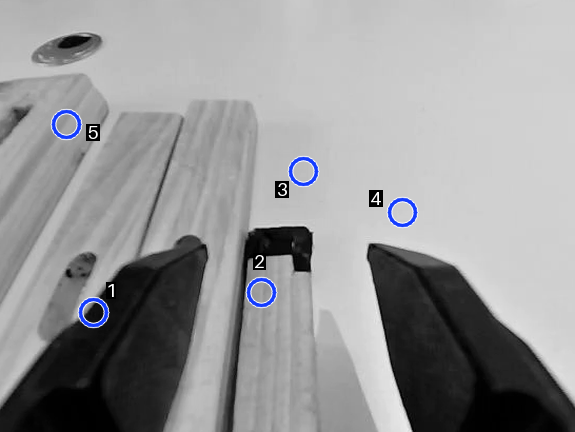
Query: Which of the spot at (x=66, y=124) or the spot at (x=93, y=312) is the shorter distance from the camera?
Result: the spot at (x=93, y=312)
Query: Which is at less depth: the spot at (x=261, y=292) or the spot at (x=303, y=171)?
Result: the spot at (x=261, y=292)
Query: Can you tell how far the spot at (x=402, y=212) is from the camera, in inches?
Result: roughly 6.1 in
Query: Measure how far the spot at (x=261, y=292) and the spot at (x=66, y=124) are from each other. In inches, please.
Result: roughly 5.8 in
